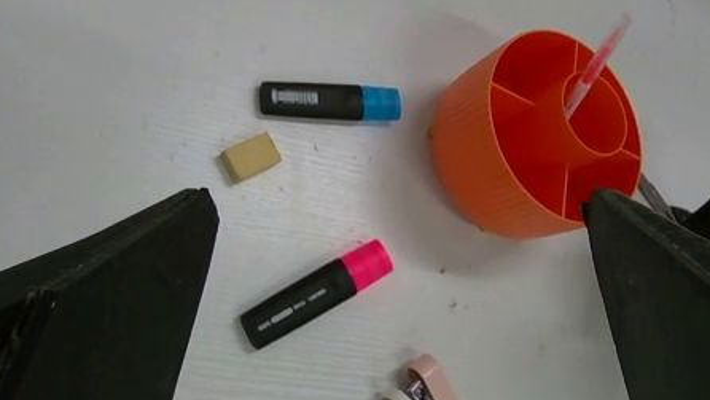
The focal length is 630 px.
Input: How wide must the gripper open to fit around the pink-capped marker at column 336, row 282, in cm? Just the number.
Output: 2.5
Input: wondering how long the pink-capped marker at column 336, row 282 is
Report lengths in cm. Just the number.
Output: 10.5
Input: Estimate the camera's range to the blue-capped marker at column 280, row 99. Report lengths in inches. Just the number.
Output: 16.7
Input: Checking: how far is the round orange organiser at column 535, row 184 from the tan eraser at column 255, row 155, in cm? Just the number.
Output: 19.3
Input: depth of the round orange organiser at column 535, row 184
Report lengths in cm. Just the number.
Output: 44.3
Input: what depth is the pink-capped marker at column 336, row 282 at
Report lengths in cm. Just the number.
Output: 40.1
